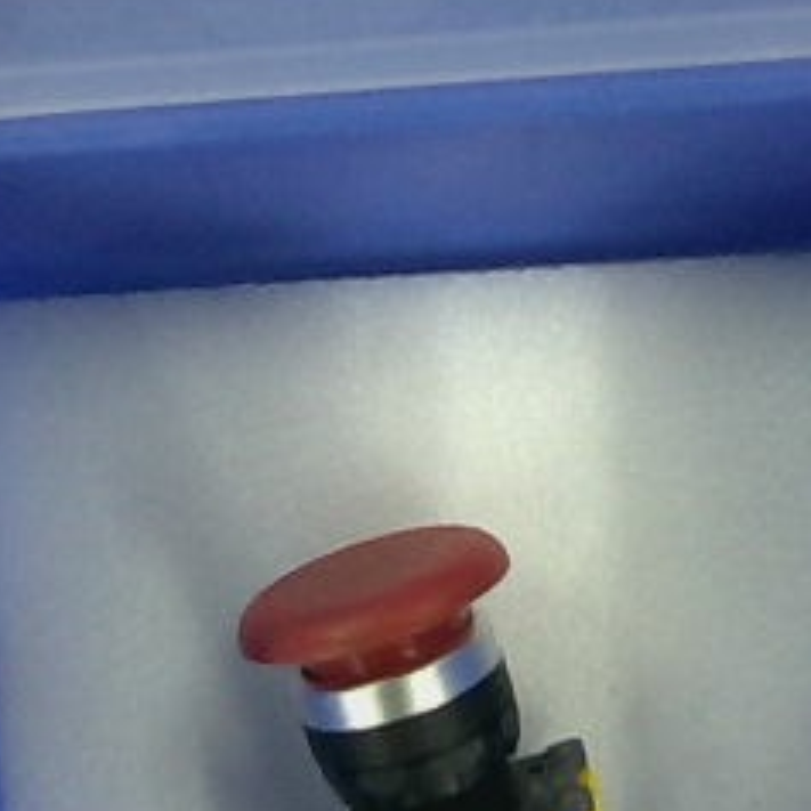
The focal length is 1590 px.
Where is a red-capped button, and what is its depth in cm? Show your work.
Pixel: (374, 610)
Endpoints: (241, 646), (505, 574)
Size in pixels = √((505 - 241)² + (646 - 574)²) = 274 px
Real size ≈ 3.7 cm
Depth = focal length · real size / size in pixels = 1590 · 3.7 / 274 = 21.5 cm
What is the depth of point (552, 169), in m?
0.209
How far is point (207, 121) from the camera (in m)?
0.196
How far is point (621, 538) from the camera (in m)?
0.244
